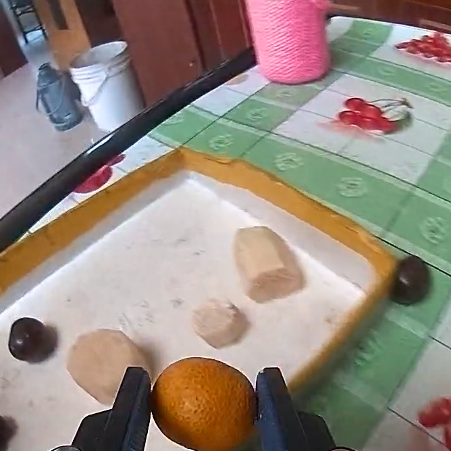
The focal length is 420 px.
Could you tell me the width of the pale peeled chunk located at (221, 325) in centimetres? ~2.8 centimetres
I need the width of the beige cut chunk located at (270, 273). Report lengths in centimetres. ~3.1 centimetres
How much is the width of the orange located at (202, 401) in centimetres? ~3.0 centimetres
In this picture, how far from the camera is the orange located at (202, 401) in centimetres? ~10.8 centimetres
